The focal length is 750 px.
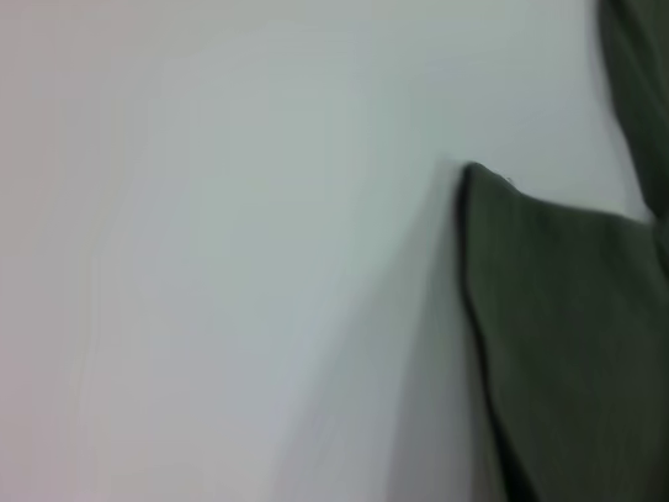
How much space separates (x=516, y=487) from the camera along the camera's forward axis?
0.229 metres

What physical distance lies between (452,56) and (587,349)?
119 mm

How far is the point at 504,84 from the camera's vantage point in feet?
0.962

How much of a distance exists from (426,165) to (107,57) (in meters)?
0.109

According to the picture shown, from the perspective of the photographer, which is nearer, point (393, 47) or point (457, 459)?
point (457, 459)

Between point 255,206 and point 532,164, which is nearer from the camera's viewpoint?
point 255,206

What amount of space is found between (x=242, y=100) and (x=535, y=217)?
0.113 metres

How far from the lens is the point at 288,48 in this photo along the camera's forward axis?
0.252m

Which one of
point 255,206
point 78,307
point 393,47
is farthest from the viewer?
point 393,47

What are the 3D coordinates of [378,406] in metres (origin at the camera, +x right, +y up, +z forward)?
(0.013, -0.045, 0.218)

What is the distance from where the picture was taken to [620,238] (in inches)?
11.15

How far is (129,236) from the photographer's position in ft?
0.671

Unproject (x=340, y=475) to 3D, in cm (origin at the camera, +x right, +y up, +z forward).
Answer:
(0.2, -6.1, 20.5)

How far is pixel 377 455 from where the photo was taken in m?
0.213

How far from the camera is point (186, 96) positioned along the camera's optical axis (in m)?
0.229

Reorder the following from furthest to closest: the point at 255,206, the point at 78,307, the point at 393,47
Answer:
1. the point at 393,47
2. the point at 255,206
3. the point at 78,307

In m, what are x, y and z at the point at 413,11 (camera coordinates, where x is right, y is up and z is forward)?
(0.030, 0.091, 0.285)

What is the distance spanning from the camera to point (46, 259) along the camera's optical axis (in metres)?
0.193

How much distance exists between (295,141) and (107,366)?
9.2cm

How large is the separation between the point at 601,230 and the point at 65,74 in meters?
0.194

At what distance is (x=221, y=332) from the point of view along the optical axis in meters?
0.206

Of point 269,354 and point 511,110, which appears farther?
point 511,110

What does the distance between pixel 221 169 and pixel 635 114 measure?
0.190 m
